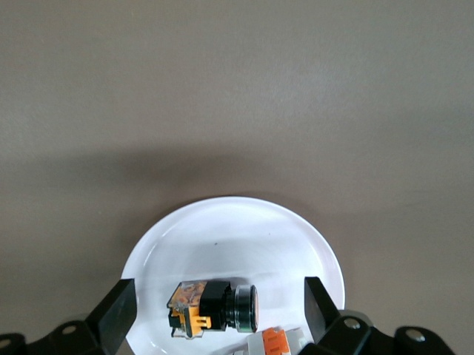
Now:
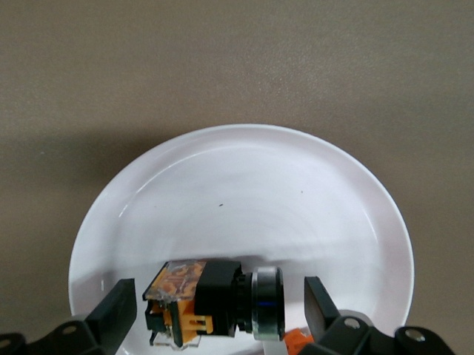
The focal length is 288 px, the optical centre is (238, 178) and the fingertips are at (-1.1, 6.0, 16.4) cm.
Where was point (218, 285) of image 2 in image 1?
[214, 297]
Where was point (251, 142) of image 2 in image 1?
[236, 204]
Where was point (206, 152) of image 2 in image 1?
[207, 211]
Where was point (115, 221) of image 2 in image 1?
[147, 256]
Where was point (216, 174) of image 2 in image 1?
[214, 224]
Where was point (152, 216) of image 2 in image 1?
[171, 251]
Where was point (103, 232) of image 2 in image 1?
[139, 263]
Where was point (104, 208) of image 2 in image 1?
[141, 248]
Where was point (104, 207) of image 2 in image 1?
[141, 247]
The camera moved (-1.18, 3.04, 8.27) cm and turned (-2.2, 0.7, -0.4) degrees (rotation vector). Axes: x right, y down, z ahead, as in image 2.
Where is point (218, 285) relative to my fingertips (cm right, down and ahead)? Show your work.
In image 1: (214, 297)
Lens distortion: small
Without the rotation = (214, 297) rotated by (2.2, -0.7, 0.4) degrees = (210, 284)
Shift in x = 210 − 218 = -8 px, too small to triangulate
Depth by eye ≈ 13.8 cm
Right of the camera = (x − centre x) × depth / focal length = (218 − 238) × 13.8 / 288 = -1.0 cm
Down from the camera = (y − centre y) × depth / focal length = (285 − 178) × 13.8 / 288 = 5.1 cm
From the fingertips = (right, down, depth) − fingertips = (-1.0, 5.1, 13.8) − (-1.1, 6.0, 16.4) = (0.1, -0.9, -2.6) cm
Between the fingers? maybe
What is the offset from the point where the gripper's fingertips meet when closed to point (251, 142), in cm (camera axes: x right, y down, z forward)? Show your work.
In image 1: (236, 204)
Lens distortion: small
Without the rotation = (236, 204) rotated by (2.2, -0.7, 0.4) degrees = (232, 193)
Shift in y = 193 − 142 = 51 px
Pixels from centre = 193 − 178 = 15 px
Depth = (focal length × move down − pixels from centre × move ahead) / shift = (288 × 3.04 − 15 × 8.27) / 51 = (875.52 − 124.05) / 51 = 751.47 / 51 = 14.7 cm
Right of the camera = (x − centre x) × depth / focal length = (251 − 238) × 14.7 / 288 = 0.7 cm
Down from the camera = (y − centre y) × depth / focal length = (142 − 178) × 14.7 / 288 = -1.8 cm
From the fingertips = (right, down, depth) − fingertips = (0.7, -1.8, 14.7) − (-1.1, 6.0, 16.4) = (1.8, -7.8, -1.7) cm
Between the fingers? no
